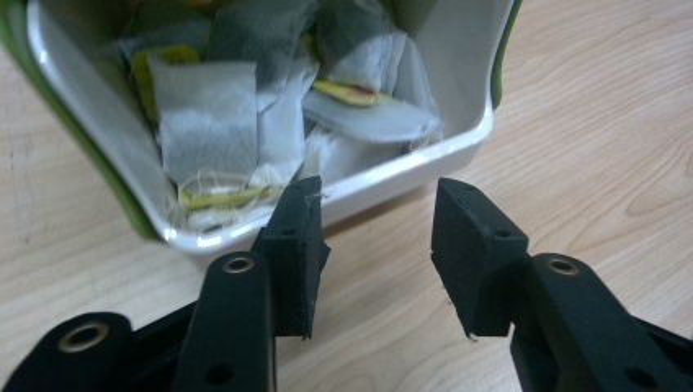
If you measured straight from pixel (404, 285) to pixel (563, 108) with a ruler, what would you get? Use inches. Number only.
7.1
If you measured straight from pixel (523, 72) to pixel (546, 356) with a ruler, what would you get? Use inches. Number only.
10.2
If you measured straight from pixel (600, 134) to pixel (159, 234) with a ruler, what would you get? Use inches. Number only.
10.5
